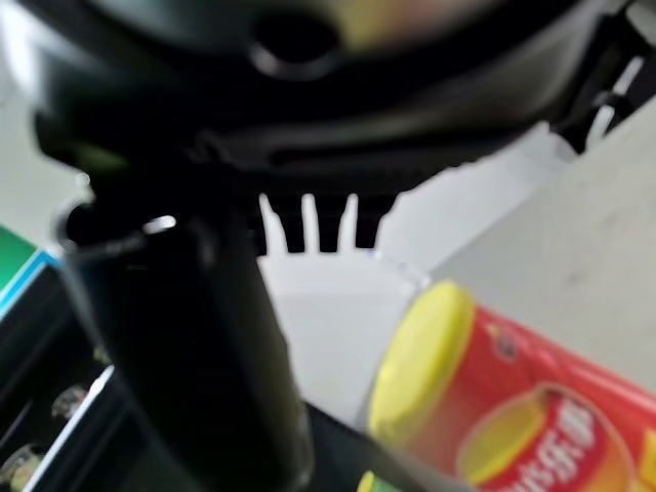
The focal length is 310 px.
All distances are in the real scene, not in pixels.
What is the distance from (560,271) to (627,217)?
0.120 m

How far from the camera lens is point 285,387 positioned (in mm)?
76

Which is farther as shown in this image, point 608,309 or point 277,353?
point 608,309

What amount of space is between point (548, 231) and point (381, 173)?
644 mm

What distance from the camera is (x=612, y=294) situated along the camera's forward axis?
1.139ft

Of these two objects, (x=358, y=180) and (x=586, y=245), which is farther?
(x=586, y=245)

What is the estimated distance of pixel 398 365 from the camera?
13.5cm

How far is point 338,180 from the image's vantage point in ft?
0.224

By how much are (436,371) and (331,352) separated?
38.06 inches

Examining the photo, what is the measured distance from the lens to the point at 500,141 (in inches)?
2.25

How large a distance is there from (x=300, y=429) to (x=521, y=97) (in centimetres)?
8.7

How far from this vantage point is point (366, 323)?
3.485 feet

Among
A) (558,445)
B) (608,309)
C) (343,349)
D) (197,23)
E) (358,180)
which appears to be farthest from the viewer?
(343,349)

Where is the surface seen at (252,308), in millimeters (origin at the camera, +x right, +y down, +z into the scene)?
(-16, 11, 67)

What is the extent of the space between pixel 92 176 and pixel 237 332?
4.0cm

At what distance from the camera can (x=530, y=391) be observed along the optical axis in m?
0.102

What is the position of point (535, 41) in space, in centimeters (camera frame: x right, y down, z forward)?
(3.1, -3.2, 4.5)

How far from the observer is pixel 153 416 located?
6.5 cm

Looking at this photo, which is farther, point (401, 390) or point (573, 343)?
point (573, 343)

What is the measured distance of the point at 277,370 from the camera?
7.4 centimetres

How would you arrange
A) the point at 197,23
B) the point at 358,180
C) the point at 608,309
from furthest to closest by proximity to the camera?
the point at 608,309 → the point at 358,180 → the point at 197,23

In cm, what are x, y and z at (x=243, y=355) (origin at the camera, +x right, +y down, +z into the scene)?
(-1.8, 2.1, 6.6)

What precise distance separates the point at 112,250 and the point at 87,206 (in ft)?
0.044
